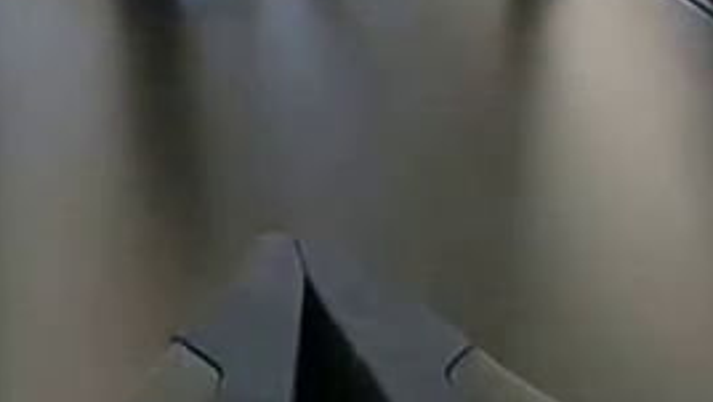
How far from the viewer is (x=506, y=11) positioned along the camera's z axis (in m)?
0.601

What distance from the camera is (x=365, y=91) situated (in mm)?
502

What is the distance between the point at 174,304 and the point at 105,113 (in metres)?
0.165

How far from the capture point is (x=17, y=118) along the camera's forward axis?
460mm

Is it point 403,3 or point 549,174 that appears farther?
point 403,3

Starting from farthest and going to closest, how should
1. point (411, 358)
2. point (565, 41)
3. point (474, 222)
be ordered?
point (565, 41), point (474, 222), point (411, 358)

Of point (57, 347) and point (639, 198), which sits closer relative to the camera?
point (57, 347)

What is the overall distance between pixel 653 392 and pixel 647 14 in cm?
34.7

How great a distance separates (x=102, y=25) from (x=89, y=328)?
11.43 inches

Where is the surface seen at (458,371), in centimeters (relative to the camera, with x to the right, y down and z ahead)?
(0.8, 1.4, 7.3)

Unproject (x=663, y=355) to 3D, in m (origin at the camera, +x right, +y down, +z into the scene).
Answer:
(0.113, 0.057, 0.350)

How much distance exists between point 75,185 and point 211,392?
0.370 m

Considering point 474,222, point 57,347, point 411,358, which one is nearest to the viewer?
point 411,358

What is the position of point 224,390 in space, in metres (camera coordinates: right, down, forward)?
(-0.010, 0.014, 0.066)

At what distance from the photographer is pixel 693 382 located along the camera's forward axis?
0.340 meters

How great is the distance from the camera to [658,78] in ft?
1.750

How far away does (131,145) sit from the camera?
444 mm

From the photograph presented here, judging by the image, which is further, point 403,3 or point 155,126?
point 403,3

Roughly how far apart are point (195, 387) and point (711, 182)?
422 mm

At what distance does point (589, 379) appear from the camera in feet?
1.106

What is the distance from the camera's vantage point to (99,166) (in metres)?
0.426

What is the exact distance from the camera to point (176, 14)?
0.578 metres

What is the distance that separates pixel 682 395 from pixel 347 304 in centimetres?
28.0
